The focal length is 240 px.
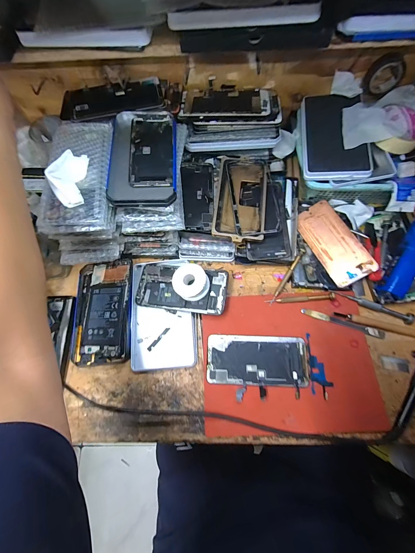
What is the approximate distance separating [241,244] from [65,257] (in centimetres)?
28.8

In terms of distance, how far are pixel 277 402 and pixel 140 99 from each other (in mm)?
521

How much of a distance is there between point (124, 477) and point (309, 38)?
1255mm

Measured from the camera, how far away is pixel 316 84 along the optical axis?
0.42 meters

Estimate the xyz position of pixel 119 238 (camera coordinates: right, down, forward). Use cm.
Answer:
(-14.3, -6.1, 39.7)

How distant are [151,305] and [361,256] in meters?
0.35

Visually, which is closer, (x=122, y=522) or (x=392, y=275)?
(x=392, y=275)

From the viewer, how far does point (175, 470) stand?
42.4cm

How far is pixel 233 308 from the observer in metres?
0.41

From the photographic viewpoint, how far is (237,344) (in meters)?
0.38

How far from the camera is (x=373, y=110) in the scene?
15.50 inches

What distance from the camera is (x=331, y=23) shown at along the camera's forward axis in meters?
0.30

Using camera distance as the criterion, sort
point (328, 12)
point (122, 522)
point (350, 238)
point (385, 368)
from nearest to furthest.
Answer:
point (328, 12) → point (385, 368) → point (350, 238) → point (122, 522)

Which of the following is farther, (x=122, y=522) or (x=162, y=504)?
(x=122, y=522)

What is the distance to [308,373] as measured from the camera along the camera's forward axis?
360 mm

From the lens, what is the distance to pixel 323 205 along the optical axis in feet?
1.43

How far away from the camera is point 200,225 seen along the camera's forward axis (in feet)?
1.34

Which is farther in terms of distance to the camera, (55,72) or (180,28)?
(55,72)

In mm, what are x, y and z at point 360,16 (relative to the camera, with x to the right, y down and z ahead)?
(183, -312, 294)

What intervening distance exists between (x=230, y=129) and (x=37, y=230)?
34.8 centimetres

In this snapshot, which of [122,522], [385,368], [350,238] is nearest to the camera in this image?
[385,368]

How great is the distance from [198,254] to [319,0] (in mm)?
346

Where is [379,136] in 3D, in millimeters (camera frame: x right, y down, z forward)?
(267, -217, 379)
